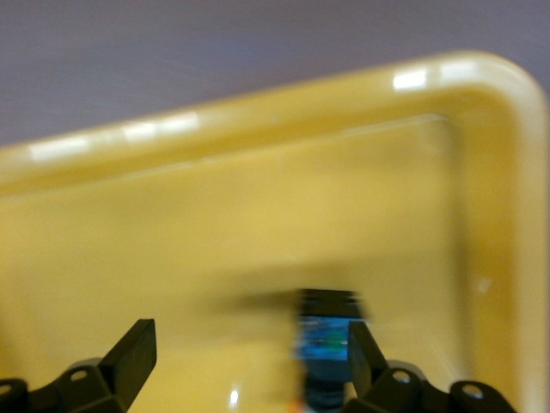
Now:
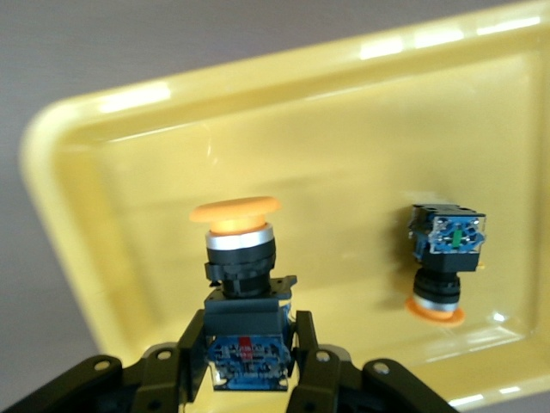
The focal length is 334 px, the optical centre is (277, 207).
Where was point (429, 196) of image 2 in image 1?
[321, 281]
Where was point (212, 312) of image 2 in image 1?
moved
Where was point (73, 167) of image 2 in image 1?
out of view
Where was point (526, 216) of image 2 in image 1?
[447, 308]
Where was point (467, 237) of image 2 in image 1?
[344, 342]
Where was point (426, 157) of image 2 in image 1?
[313, 236]
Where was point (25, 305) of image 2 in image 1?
out of view
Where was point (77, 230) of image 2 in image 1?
out of view
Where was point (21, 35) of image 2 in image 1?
out of view
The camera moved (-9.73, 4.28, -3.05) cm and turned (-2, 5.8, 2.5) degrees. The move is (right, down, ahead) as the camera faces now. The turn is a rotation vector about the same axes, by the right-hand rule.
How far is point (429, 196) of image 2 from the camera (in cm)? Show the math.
Match in image 1: (321, 281)
Lens distortion: small
Corrected for the turn = (321, 281) rotated by (2, -5.8, -2.5) degrees = (290, 267)
Parallax in x = 290 - 429 = -139 px
Pixels from centre = 290 - 277 = 13 px
Depth = (focal length · move right - pixels from centre · move ahead) / parallax = (334 · (-9.73) - 13 · (-3.05)) / (-139) = (-3249.82 - (-39.65)) / (-139) = -3210.17 / (-139) = 23.1 cm
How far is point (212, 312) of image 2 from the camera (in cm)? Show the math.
Match in image 1: it moved, so can't triangulate
Estimated depth ≈ 13.7 cm
